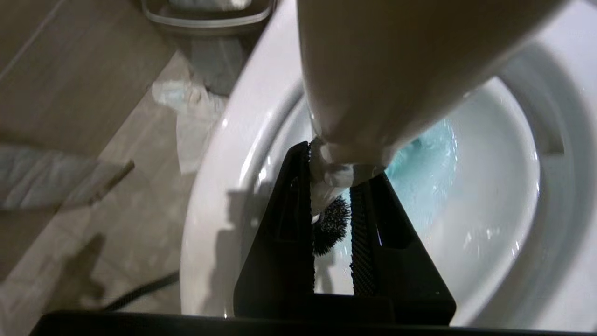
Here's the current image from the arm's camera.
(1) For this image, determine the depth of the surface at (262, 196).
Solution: Approximately 27.7 cm.
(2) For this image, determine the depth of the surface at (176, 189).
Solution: Approximately 68.6 cm.
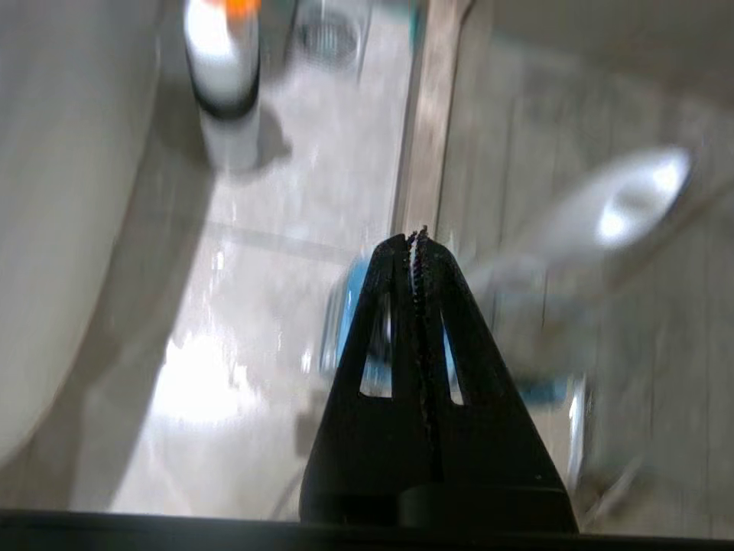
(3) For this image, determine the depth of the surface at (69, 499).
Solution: Approximately 49.0 cm.
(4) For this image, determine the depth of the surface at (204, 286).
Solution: Approximately 55.8 cm.
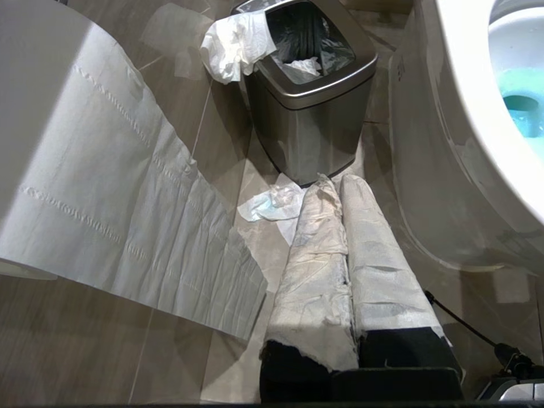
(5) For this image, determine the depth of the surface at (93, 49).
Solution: Approximately 16.6 cm.
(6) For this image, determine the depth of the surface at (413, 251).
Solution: Approximately 76.6 cm.
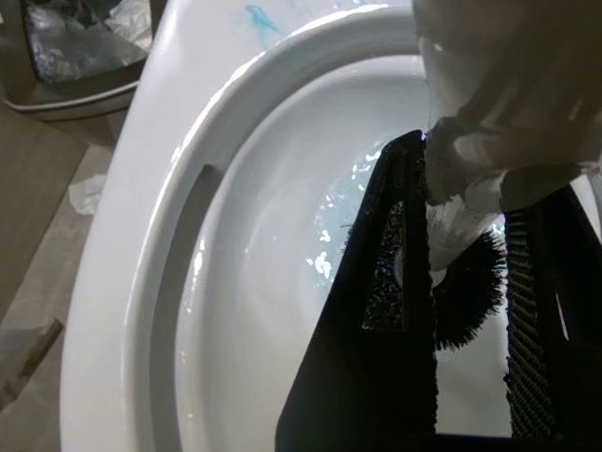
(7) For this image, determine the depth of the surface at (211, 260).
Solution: Approximately 45.9 cm.
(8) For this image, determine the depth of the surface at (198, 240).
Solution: Approximately 44.7 cm.
